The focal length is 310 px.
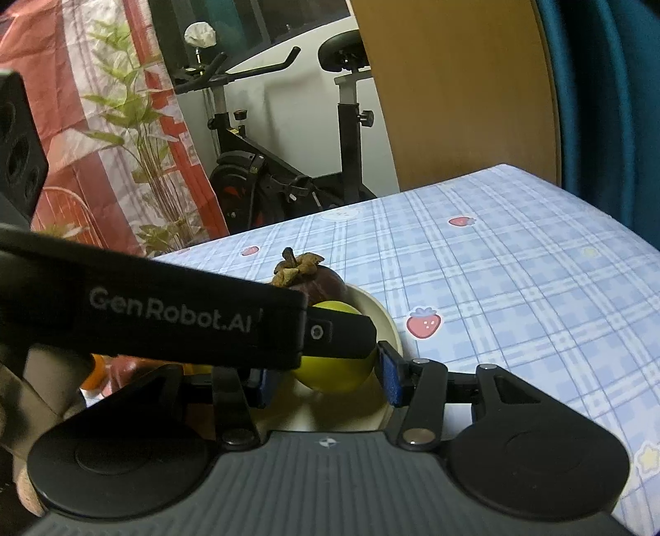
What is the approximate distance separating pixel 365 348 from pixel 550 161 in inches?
19.94

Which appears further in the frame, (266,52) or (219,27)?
(219,27)

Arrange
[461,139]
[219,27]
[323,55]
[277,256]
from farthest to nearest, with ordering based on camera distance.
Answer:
[219,27], [323,55], [461,139], [277,256]

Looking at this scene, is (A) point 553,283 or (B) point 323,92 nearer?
(A) point 553,283

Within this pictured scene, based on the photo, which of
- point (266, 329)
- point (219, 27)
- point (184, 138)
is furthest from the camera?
point (219, 27)

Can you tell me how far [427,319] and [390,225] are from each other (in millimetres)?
168

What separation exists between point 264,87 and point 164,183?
2.109 ft

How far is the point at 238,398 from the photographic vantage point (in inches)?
2.96

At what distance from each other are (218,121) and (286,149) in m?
0.373

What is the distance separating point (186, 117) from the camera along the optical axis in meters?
1.293

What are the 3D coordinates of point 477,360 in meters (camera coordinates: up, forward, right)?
(-0.053, 0.165, 0.091)

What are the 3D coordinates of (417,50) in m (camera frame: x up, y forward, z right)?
(0.367, 0.392, 0.149)

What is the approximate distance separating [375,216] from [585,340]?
0.291 meters

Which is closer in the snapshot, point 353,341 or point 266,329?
point 266,329

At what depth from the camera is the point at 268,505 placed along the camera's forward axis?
40mm

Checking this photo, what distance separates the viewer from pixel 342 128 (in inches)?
34.69

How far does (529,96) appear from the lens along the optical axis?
34.6 cm

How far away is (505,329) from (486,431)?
0.146 m

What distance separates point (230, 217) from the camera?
1331mm

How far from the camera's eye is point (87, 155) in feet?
2.417

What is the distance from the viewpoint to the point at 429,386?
0.081m

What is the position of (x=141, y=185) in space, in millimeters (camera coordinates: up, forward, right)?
(315, 932, -665)

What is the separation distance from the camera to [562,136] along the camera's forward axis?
0.352 metres
